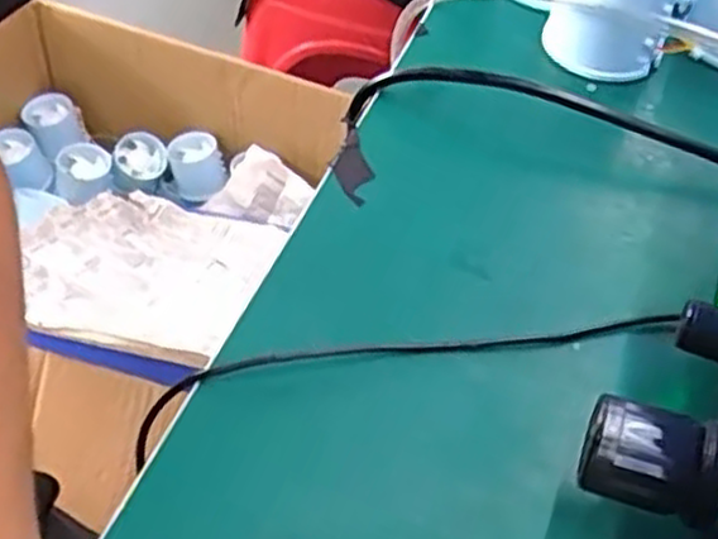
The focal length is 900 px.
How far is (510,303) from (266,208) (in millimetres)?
644

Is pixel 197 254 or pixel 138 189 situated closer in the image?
pixel 197 254

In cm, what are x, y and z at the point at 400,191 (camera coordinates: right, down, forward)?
(1.6, -3.0, 34.7)

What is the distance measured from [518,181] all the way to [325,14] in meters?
0.65

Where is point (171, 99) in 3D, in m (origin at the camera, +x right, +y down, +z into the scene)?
(-0.199, -0.182, 0.984)

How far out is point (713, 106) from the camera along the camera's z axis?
1.318 ft

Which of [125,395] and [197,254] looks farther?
[197,254]

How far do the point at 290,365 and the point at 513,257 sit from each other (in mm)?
92

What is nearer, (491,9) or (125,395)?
(491,9)

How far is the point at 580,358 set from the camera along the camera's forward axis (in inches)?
11.62

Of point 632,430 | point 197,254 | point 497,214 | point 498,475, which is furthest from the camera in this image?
point 197,254

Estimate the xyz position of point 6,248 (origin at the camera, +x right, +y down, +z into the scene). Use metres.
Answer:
(-0.109, -0.007, 0.294)

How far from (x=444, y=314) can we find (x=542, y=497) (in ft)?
0.23

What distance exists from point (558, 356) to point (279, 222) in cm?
65.6

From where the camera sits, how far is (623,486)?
233 mm

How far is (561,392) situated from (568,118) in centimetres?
12.6

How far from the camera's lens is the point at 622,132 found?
35.4 centimetres

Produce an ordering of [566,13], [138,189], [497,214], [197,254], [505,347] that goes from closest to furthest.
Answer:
1. [505,347]
2. [497,214]
3. [566,13]
4. [197,254]
5. [138,189]

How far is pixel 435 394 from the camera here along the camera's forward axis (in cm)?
28.4

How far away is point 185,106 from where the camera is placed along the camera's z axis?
98.1 centimetres

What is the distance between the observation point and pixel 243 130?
96.5 centimetres

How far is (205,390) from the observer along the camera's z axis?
11.13 inches

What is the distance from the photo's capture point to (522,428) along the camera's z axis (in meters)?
0.28
